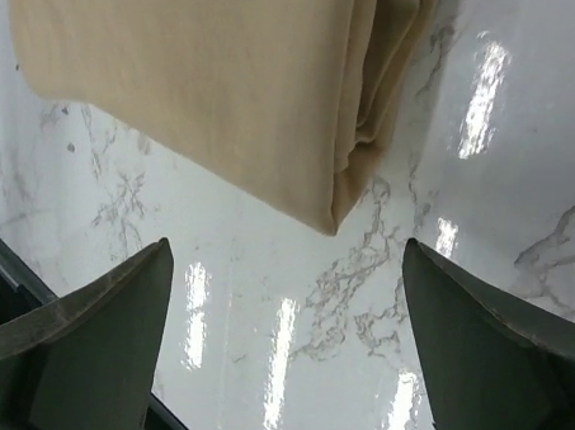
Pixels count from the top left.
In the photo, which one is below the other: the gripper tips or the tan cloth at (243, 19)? the gripper tips
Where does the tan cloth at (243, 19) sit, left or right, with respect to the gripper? left
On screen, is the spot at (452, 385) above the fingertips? no
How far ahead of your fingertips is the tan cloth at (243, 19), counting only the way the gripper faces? 67 millimetres
